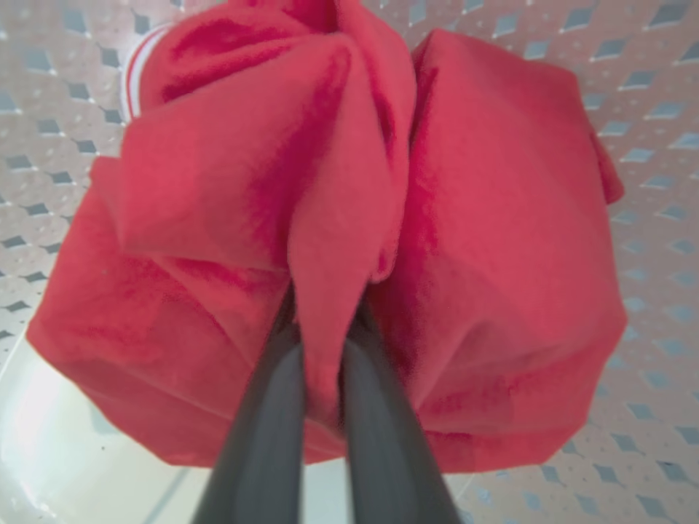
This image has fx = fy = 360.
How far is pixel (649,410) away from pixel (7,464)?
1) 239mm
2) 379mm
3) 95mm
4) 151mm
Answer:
1) 239mm
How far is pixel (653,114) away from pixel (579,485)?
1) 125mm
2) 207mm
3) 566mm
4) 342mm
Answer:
1) 125mm
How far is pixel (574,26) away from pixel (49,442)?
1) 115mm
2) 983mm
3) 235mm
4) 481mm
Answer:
3) 235mm
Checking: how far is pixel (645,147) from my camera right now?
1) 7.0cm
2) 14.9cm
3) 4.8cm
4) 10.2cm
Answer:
4) 10.2cm
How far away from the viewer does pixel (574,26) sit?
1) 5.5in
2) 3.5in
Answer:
2) 3.5in
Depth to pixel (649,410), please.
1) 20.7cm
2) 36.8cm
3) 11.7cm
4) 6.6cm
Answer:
3) 11.7cm
